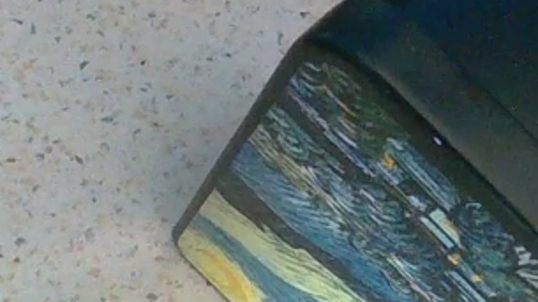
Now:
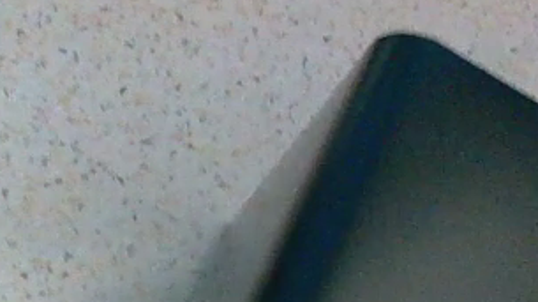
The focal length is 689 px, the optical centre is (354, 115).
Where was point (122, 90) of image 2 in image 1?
[83, 65]
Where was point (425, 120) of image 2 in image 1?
moved
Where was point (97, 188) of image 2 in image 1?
[54, 168]
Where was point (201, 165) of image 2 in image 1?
[167, 144]
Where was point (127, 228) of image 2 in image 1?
[86, 211]
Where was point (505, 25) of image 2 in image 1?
hidden
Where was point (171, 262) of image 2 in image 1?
[133, 247]
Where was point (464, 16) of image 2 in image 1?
out of view
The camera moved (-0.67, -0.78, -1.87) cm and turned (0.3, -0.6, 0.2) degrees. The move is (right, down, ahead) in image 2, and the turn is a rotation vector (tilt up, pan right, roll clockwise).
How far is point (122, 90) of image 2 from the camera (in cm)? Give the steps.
Match in image 1: (83, 65)
Lens distortion: small
With the camera's turn undone = (83, 65) rotated by (-0.3, 0.6, -0.2) degrees = (91, 70)
Disparity in x = 91 − 122 = -31 px
Pixels from centre = 91 − 354 = -263 px
Depth = (focal length × move right − pixels from centre × move ahead) / disparity = (689 × (-0.67) − (-263) × (-1.87)) / (-31) = (-461.63 − 491.81) / (-31) = -953.44 / (-31) = 30.8 cm
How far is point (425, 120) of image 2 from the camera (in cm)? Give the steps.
Match in image 1: it moved, so can't triangulate
Estimated depth ≈ 14.0 cm
